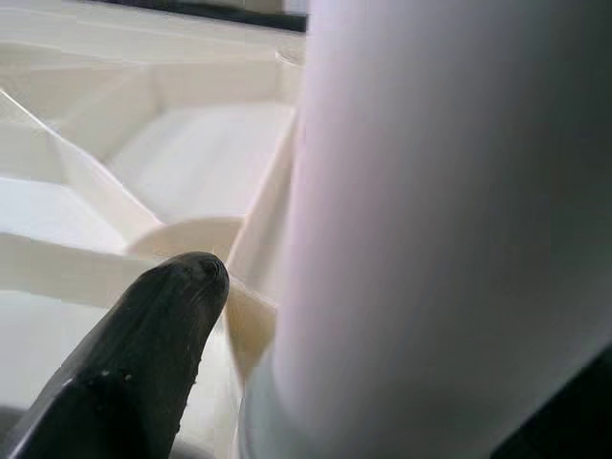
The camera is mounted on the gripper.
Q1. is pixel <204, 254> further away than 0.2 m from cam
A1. no

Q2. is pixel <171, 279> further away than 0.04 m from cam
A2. yes

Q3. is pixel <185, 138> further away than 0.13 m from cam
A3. yes

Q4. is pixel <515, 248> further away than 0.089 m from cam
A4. no

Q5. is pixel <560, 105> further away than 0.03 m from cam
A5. yes

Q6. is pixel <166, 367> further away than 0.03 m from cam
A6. yes

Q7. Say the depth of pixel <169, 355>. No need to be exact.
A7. approx. 0.06 m

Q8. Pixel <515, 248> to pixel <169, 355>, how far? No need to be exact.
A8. approx. 0.06 m

